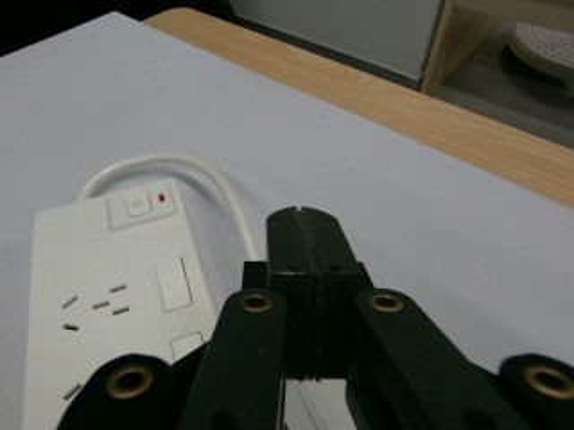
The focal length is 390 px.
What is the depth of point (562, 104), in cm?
139.8
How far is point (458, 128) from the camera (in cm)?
33.8
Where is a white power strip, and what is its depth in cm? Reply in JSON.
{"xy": [121, 301], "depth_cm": 18.6}
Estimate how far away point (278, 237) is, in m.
0.087
